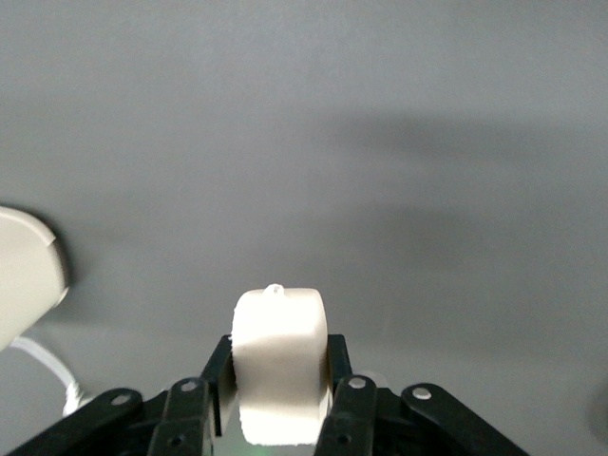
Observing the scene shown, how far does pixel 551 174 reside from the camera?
350 mm

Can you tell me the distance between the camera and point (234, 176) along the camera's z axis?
38.2cm

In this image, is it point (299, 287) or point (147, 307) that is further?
point (147, 307)

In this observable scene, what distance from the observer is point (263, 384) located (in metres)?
0.143

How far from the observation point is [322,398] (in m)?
0.146

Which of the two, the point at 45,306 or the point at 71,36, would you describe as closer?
the point at 71,36

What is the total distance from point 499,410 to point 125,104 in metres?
0.593

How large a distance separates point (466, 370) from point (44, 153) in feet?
1.841

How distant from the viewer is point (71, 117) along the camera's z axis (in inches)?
14.59

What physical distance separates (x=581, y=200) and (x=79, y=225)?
54.3 cm

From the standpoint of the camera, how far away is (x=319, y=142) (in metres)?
0.358

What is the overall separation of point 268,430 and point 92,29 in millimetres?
369

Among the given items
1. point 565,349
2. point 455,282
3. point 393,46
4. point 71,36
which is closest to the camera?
point 393,46

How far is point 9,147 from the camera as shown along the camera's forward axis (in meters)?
0.392

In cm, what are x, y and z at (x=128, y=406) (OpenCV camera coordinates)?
(-5.2, 5.1, 10.7)

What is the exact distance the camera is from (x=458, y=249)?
395mm

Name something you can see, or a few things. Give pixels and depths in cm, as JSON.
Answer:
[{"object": "bun", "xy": [280, 365], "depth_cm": 14.1}]

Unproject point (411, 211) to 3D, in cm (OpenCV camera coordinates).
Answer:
(10.9, -2.2, 38.1)
